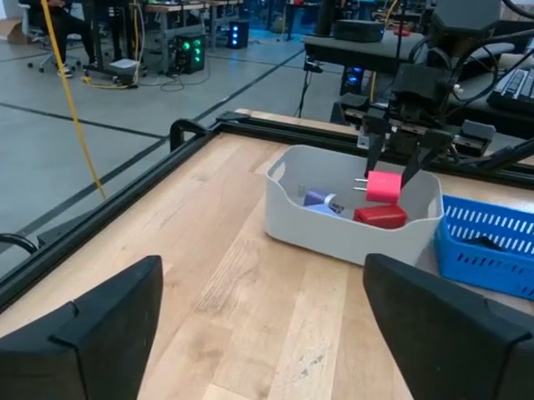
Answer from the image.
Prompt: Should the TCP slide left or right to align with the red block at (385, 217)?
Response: Right.

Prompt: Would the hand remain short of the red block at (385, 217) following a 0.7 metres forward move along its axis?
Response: No.

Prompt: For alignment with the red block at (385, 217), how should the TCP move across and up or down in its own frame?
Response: Right 0.175 metres, then down 0.106 metres.

